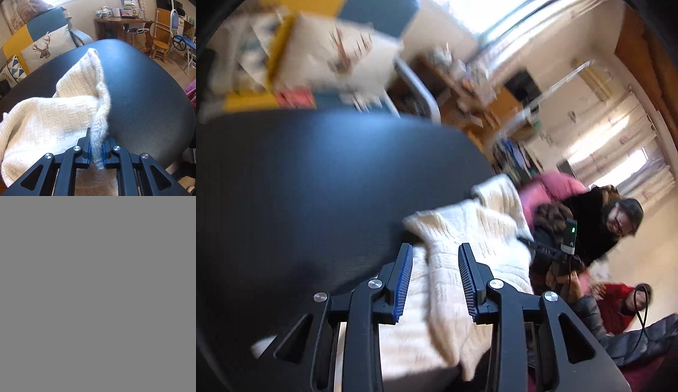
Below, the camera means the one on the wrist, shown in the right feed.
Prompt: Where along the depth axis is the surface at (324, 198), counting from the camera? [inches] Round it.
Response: roughly 9 in

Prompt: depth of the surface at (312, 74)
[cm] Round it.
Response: roughly 43 cm

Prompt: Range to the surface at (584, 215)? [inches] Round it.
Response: roughly 30 in

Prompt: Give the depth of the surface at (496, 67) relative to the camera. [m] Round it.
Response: roughly 1.16 m

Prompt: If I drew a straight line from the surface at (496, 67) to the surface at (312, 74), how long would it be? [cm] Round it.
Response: roughly 135 cm

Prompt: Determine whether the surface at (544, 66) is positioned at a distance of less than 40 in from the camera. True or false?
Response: false

